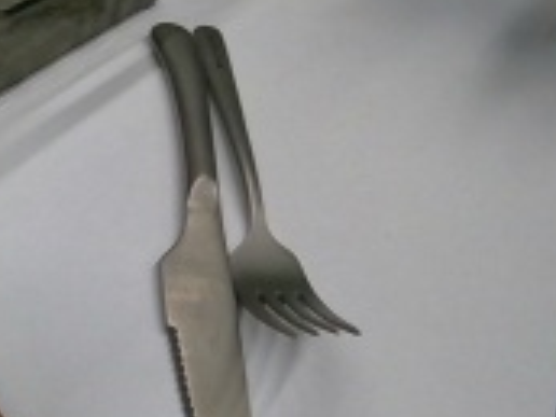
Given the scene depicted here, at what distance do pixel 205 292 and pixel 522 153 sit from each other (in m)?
0.162

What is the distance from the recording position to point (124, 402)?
17.1cm

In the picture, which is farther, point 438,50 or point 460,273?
point 438,50

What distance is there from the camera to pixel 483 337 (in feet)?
0.726

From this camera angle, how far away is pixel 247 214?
236 mm

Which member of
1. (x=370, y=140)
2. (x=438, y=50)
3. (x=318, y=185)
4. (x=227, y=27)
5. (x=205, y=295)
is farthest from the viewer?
(x=438, y=50)

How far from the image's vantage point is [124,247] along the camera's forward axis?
21.1 centimetres

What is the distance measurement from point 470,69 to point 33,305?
9.53 inches

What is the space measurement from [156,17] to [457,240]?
6.50 inches

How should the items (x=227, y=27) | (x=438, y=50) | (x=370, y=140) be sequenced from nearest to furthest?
(x=370, y=140) < (x=227, y=27) < (x=438, y=50)

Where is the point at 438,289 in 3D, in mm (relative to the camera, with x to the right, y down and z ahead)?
(49, 26, 233)

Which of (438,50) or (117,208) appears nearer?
(117,208)

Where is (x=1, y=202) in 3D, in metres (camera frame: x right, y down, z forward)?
(-0.087, -0.003, 0.212)

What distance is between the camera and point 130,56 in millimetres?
292

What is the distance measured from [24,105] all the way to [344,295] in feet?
0.442

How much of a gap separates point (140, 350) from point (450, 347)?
3.62 inches

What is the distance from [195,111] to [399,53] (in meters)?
0.122

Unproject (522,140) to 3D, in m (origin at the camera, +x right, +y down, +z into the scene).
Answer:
(0.097, -0.027, 0.313)

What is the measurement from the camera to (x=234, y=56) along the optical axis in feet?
1.026

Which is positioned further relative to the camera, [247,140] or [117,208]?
[247,140]

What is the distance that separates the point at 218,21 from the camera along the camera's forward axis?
332 millimetres

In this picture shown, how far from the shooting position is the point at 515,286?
243 millimetres

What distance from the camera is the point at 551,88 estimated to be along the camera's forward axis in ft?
1.157
